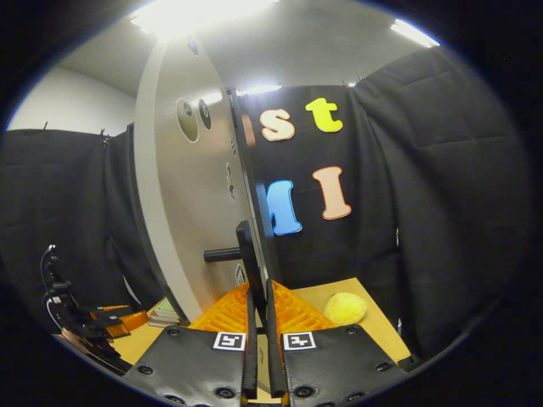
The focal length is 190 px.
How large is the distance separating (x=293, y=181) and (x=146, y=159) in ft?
2.760

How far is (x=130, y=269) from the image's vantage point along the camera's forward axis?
2.160ft

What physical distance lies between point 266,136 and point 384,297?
1.231 m

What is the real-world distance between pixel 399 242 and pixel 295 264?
0.561 meters

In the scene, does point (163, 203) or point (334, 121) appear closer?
point (163, 203)

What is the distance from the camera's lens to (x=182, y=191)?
10.5 cm

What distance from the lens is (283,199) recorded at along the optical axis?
2.894ft

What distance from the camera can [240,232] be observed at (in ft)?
0.362

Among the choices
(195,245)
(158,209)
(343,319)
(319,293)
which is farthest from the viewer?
(319,293)

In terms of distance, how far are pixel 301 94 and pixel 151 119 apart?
3.704 ft

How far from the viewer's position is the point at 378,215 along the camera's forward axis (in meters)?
0.826

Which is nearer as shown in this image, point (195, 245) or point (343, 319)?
point (195, 245)

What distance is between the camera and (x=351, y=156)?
885mm

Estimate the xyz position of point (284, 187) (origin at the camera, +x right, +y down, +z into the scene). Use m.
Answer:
(0.064, -0.090, 0.884)

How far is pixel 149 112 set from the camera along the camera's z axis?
0.243 feet

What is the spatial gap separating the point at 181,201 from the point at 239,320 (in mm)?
88

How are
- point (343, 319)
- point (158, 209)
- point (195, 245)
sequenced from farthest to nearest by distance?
point (343, 319) → point (195, 245) → point (158, 209)

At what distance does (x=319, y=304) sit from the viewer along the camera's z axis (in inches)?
27.14

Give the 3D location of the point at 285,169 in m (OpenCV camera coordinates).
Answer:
(0.074, -0.196, 0.894)

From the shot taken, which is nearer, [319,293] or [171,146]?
[171,146]

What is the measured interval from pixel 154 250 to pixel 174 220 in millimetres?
24

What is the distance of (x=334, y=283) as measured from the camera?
0.843 metres

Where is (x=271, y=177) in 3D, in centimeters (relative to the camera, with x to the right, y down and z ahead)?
(0.0, -14.6, 88.9)
